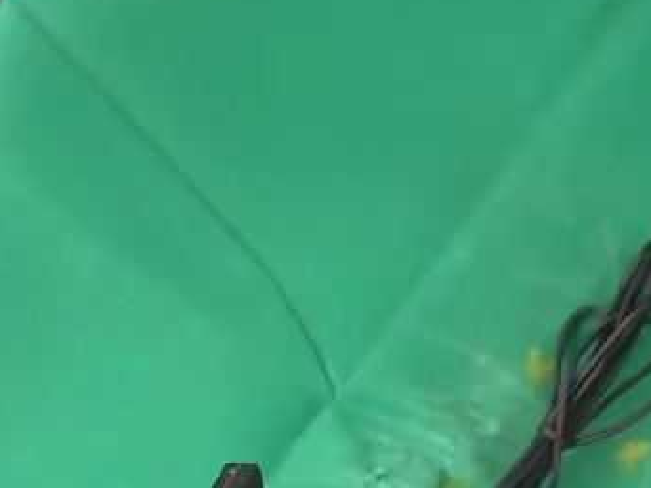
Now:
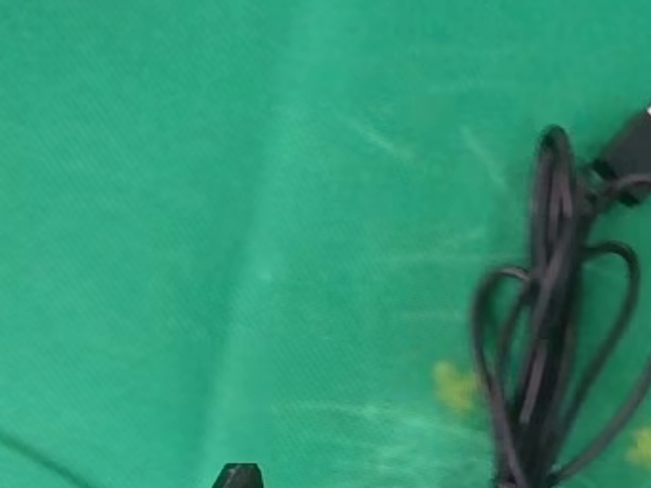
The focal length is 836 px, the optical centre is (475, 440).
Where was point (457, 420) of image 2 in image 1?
[529, 386]
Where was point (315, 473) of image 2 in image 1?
[437, 383]
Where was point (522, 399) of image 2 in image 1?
[579, 385]
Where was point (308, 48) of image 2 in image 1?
[539, 138]
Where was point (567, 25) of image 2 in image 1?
out of view
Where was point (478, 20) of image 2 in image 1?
[638, 162]
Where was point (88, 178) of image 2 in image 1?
[389, 157]
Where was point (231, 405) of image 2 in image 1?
[407, 319]
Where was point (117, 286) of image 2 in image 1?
[376, 224]
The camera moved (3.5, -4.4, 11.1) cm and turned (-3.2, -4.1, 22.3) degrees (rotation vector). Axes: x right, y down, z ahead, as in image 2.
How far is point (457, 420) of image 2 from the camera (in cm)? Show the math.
Same point in image 1: (529, 386)
Lens distortion: small
Corrected for the turn = (529, 386) rotated by (3.2, 4.1, -22.3) degrees = (554, 311)
Shift in y = 311 − 420 = -109 px
Pixels from centre = 311 − 440 = -129 px
Depth = (focal length × move down − pixels from centre × move ahead) ÷ shift = (836 × (-4.4) − (-129) × 11.1) ÷ (-109) = (-3678.4 − (-1431.9)) ÷ (-109) = -2246.5 ÷ (-109) = 20.6 cm
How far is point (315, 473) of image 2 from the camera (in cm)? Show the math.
Same point in image 1: (437, 383)
Lens distortion: small
Corrected for the turn = (437, 383) rotated by (3.2, 4.1, -22.3) degrees = (467, 344)
Shift in x = 467 − 315 = 152 px
Pixels from centre = 467 − 475 = -8 px
Depth = (focal length × move right − pixels from centre × move ahead) ÷ shift = (836 × 3.5 − (-8) × 11.1) ÷ 152 = (2926 − (-88.8)) ÷ 152 = 3014.8 ÷ 152 = 19.8 cm
